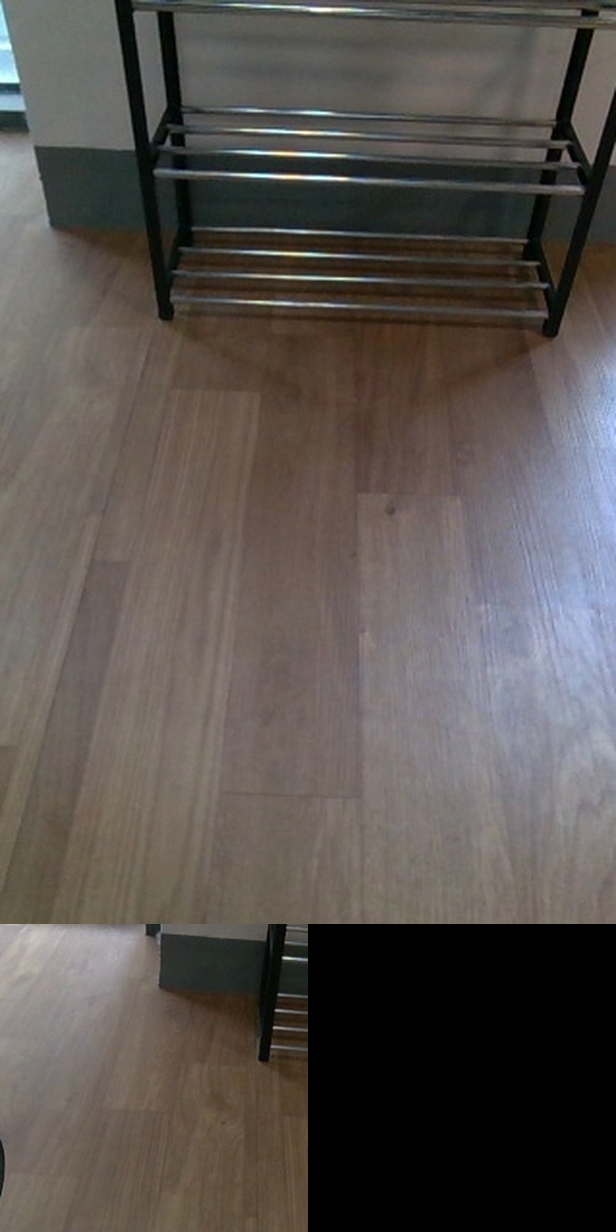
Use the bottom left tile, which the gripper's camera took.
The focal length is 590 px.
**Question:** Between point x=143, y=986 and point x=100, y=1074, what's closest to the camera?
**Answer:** Point x=100, y=1074

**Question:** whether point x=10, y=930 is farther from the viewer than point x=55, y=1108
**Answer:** Yes

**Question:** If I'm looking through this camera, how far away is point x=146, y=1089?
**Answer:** 0.923 metres

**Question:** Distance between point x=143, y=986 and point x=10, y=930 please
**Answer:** 0.425 metres

